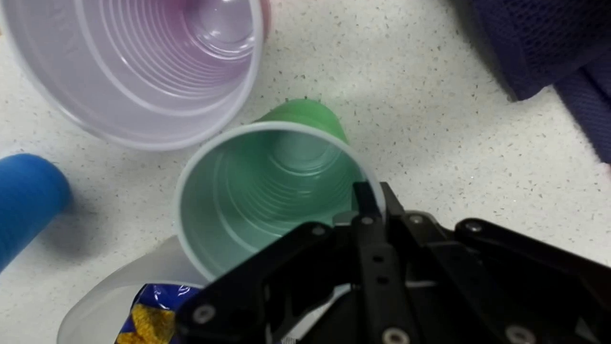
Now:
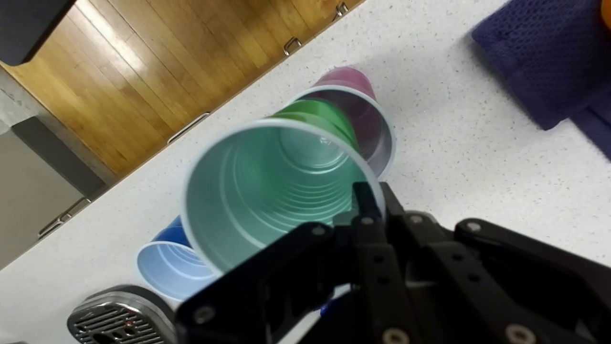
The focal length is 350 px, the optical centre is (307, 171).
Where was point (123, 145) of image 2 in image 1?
hidden
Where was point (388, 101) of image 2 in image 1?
[296, 32]
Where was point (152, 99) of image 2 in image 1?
hidden
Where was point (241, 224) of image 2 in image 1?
moved
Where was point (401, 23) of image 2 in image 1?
out of view
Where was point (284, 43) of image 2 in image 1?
hidden
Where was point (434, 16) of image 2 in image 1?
out of view
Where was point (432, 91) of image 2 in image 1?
[363, 22]
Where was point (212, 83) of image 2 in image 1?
hidden
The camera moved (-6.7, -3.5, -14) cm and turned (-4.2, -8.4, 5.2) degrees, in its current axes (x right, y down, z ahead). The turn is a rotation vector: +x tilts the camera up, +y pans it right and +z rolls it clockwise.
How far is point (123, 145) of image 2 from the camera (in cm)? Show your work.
Match in image 1: hidden, so can't triangulate
Estimated depth ≈ 157.1 cm
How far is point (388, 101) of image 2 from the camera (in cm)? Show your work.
Match in image 1: (296, 32)
Lens distortion: small
With the camera's turn undone = (296, 32) rotated by (4.2, 8.4, -5.2) degrees = (334, 0)
Shift in y = 0 − 101 = -101 px
Pixels from centre = 0 − 171 = -171 px
Depth = (focal length × move down − pixels from centre × move ahead) / shift = (350 × (-3.5) − (-171) × (-14)) / (-101) = (-1225 − 2394) / (-101) = -3619 / (-101) = 35.8 cm
